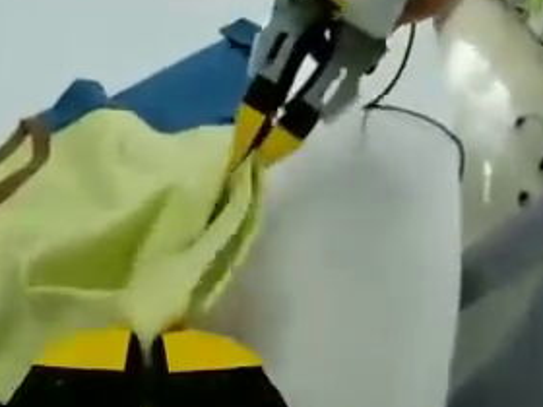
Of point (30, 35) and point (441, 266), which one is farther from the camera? Point (30, 35).
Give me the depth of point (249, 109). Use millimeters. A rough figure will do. 275 mm.
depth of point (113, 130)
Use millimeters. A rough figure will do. 324 mm.
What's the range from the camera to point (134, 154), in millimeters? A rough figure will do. 315 mm.
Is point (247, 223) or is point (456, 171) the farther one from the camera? Point (456, 171).
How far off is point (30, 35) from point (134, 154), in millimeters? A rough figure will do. 328 mm.
